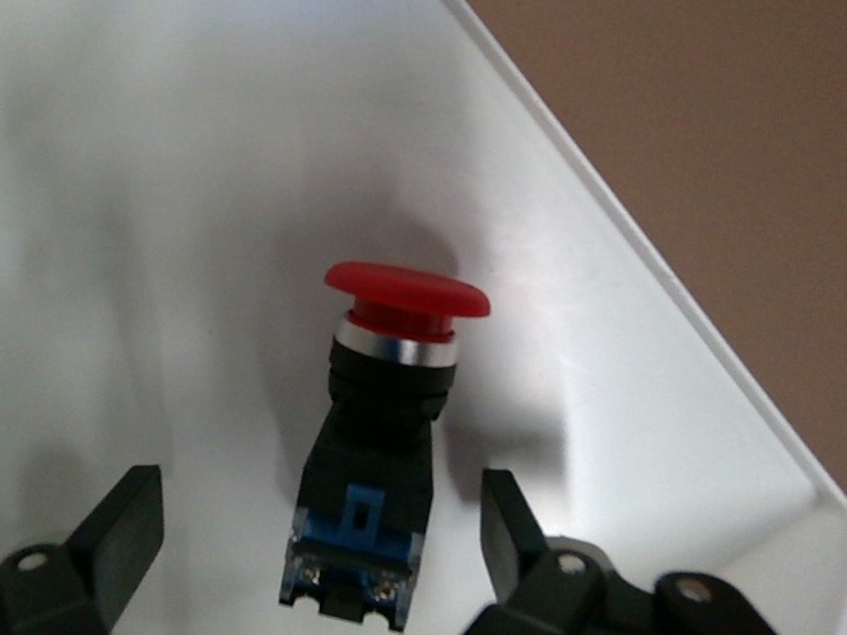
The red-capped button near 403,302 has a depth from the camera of 5 in.
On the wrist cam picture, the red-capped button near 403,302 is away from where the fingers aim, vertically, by 2 in up.
